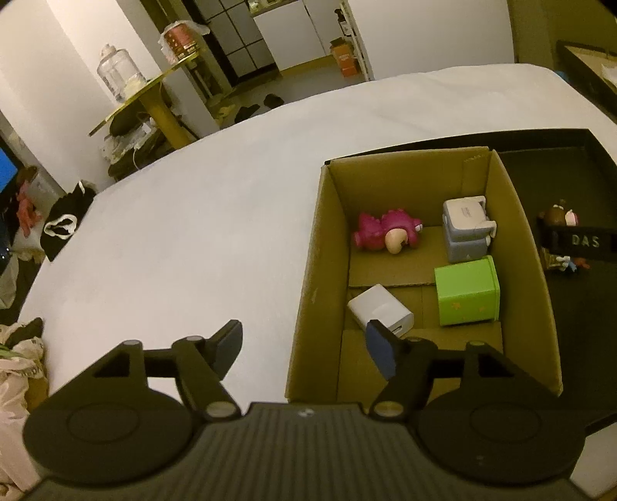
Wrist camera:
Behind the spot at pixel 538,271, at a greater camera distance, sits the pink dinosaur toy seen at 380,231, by 12.5 centimeters.
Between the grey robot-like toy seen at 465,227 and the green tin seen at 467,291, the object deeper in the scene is the grey robot-like toy.
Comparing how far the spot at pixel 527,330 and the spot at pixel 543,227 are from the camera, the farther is the spot at pixel 543,227.
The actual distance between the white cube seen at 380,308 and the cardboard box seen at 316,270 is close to 6.6 centimeters.
